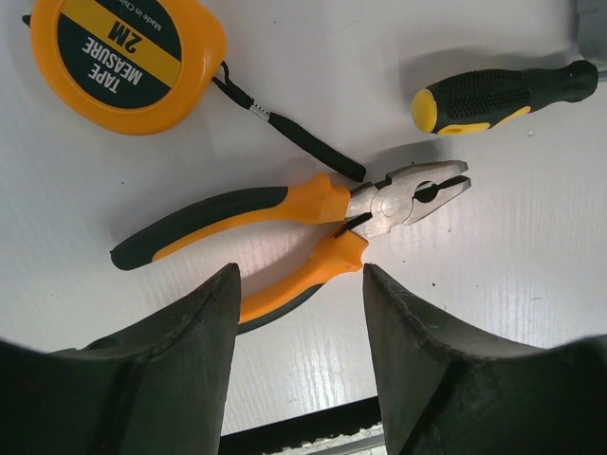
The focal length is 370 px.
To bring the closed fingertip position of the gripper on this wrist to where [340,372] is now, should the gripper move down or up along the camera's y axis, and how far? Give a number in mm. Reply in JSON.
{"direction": "down", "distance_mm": 66}

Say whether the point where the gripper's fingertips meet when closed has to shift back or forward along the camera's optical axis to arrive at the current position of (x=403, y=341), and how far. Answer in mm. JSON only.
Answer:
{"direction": "back", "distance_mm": 60}

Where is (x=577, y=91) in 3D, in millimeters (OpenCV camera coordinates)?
(119, -60, 160)

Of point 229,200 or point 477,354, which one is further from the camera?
point 229,200

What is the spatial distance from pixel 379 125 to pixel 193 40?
3.37 inches

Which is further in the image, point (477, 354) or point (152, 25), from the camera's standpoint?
point (152, 25)

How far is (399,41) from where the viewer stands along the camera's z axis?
15.7cm

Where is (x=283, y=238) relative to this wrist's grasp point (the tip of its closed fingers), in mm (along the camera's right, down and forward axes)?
(-9, -14, 32)

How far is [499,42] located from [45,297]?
24.0 cm

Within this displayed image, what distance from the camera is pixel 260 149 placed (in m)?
0.165

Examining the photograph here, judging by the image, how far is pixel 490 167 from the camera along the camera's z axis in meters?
0.184

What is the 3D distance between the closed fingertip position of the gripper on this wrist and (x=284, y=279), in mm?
35

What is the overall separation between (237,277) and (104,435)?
0.288 feet

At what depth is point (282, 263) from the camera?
7.29 inches

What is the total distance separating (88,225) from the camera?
0.165 meters

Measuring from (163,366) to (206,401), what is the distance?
3.5 cm

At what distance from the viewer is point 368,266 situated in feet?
0.471

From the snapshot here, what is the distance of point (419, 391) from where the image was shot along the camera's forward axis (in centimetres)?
7.7

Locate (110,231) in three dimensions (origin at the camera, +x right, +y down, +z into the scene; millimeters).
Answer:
(-89, 2, 167)

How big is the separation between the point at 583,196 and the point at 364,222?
0.129 m

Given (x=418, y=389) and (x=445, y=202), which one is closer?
(x=418, y=389)

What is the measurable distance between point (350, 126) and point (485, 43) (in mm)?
70

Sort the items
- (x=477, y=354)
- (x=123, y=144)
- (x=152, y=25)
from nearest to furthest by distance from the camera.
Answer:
(x=477, y=354) → (x=152, y=25) → (x=123, y=144)

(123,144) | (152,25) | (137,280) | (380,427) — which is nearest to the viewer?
(152,25)

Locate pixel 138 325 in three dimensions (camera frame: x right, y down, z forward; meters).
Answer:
(-0.040, 0.023, 0.088)

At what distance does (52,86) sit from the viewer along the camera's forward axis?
0.128 metres

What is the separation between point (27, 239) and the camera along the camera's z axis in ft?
0.536
